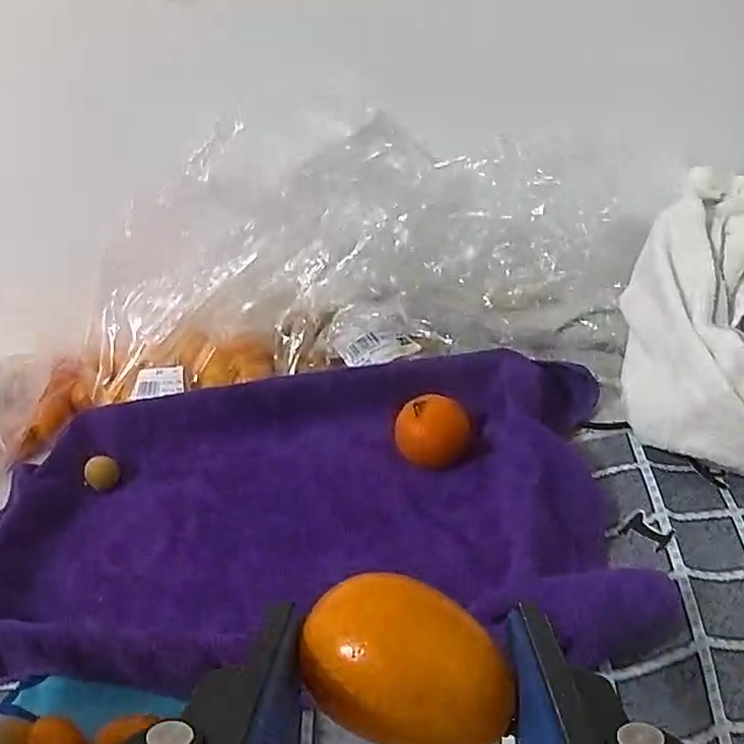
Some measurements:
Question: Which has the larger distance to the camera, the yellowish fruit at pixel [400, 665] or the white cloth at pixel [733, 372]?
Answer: the white cloth

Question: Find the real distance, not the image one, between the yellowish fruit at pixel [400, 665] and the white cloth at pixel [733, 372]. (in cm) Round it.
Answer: approx. 25 cm

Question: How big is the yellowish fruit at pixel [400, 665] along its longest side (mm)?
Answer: approx. 40 mm

